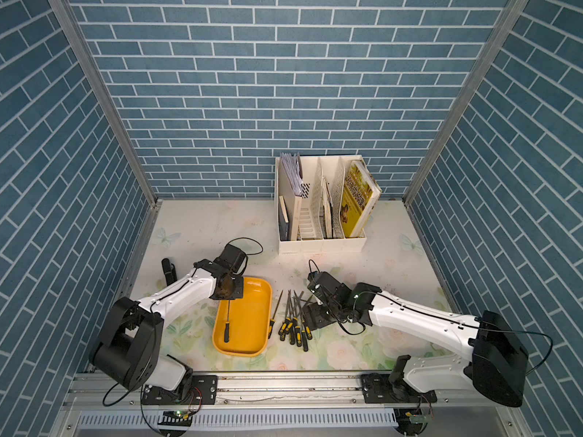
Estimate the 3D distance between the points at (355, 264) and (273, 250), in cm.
32.1
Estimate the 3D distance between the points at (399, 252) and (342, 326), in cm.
51.2
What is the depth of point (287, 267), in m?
1.00
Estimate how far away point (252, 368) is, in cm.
79.1
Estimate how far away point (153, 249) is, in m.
1.06
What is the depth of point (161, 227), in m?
1.13
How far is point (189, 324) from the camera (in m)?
0.87
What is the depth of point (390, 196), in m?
1.28
